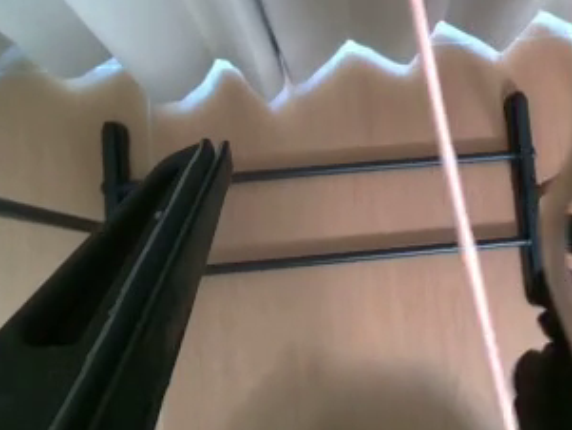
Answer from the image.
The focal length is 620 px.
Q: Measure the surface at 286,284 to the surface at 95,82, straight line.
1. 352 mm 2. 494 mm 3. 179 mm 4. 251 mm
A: 2. 494 mm
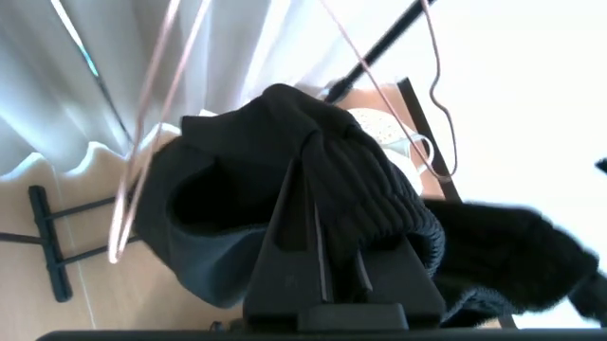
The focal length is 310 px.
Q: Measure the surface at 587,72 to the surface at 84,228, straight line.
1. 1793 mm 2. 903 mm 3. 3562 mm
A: 1. 1793 mm
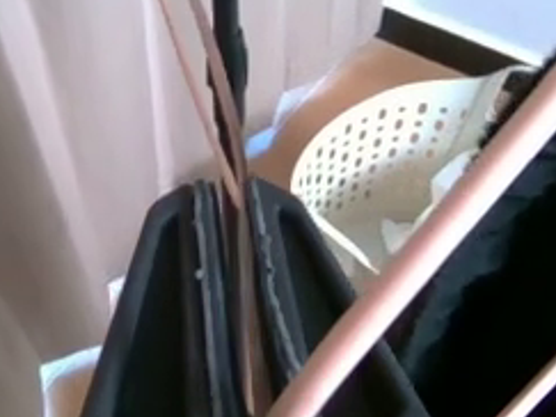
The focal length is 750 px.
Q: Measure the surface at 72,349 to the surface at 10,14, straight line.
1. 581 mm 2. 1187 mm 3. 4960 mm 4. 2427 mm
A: 1. 581 mm
